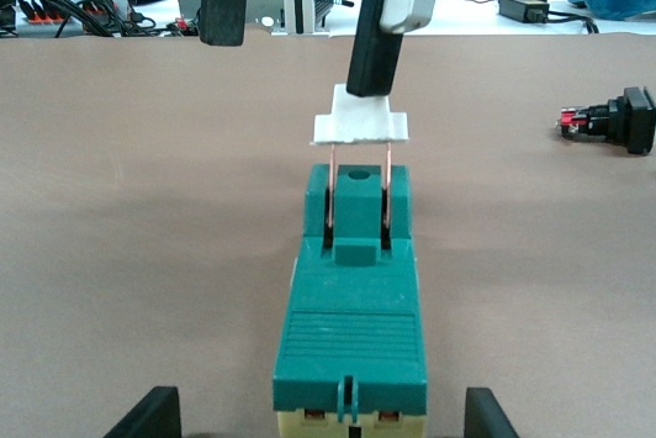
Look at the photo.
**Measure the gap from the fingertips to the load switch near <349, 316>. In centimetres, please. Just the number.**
4.1

